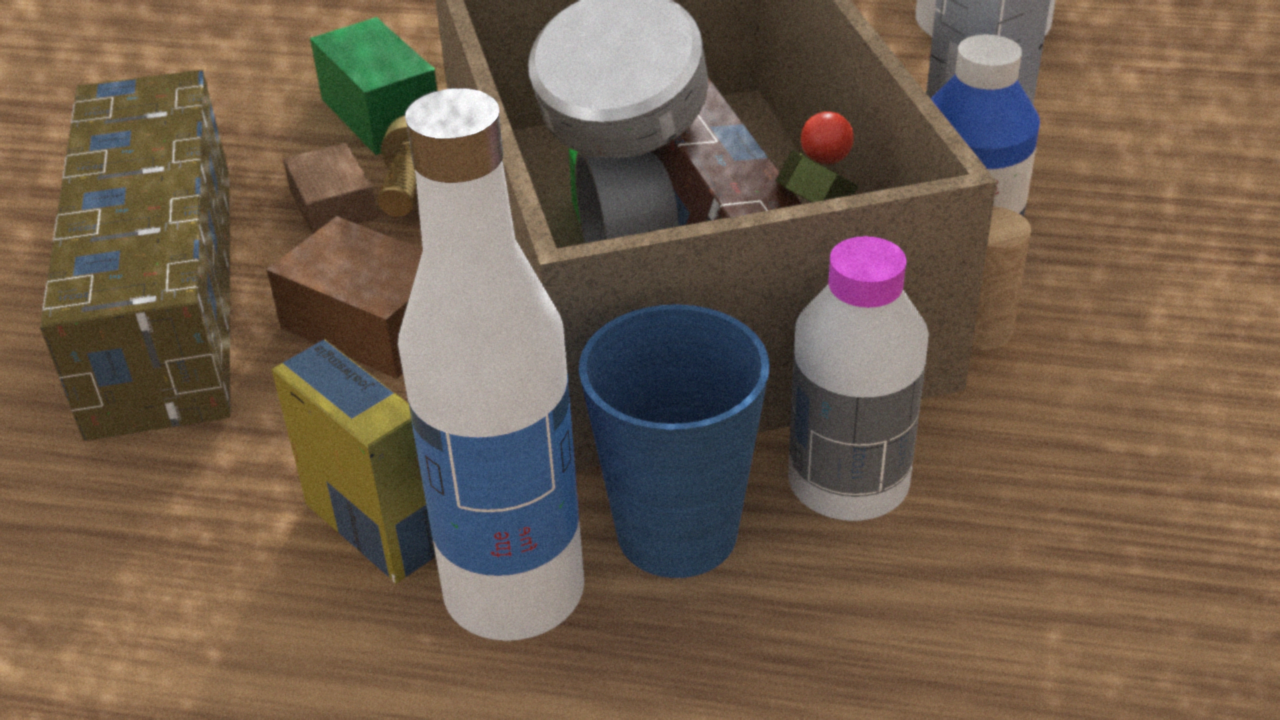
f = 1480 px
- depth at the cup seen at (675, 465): 0.57 m
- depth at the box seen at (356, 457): 0.59 m
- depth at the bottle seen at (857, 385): 0.60 m
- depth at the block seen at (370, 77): 0.87 m
